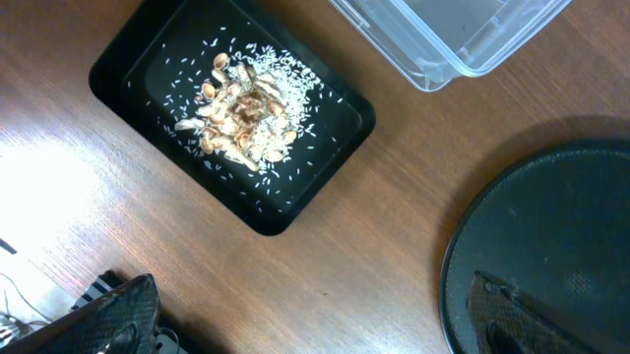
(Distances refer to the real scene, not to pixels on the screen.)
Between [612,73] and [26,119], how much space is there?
70.0 centimetres

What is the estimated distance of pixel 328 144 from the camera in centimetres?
37.9

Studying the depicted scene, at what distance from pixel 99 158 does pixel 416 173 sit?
0.385 meters

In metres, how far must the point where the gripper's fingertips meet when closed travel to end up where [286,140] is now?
0.293

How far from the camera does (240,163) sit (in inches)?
15.00

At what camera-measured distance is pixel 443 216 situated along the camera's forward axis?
0.389 meters

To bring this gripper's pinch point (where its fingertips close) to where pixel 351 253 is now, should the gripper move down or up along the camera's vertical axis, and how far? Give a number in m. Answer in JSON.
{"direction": "down", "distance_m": 0.059}

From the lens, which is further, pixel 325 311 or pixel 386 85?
pixel 325 311

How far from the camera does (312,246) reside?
39.5 centimetres

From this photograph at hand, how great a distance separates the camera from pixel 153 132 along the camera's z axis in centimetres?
37.8

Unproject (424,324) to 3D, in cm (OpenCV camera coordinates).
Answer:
(13.8, 18.5, 40.4)

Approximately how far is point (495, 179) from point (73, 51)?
0.523m

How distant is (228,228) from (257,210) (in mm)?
43

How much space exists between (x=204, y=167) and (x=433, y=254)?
0.980 ft

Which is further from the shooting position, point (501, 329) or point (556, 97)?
point (556, 97)

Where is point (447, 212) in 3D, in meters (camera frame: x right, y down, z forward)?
(0.160, 0.042, 0.389)

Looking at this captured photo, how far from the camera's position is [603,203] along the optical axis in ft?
1.252

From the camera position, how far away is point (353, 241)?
0.394 meters

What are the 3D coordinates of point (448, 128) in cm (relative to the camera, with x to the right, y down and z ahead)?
(15.7, -5.9, 37.9)

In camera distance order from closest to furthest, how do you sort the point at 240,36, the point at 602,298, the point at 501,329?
the point at 501,329 → the point at 240,36 → the point at 602,298

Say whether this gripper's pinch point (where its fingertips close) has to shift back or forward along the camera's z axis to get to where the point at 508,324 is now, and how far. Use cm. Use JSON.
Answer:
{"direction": "back", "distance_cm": 1.9}

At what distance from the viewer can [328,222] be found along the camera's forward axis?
391mm

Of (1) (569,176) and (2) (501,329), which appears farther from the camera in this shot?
(1) (569,176)

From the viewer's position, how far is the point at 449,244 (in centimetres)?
38.8

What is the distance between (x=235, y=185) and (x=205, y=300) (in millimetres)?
154

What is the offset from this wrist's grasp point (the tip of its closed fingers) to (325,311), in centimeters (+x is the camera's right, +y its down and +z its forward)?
(1.2, 13.5, 30.8)

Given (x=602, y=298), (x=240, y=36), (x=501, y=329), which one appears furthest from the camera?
(x=602, y=298)
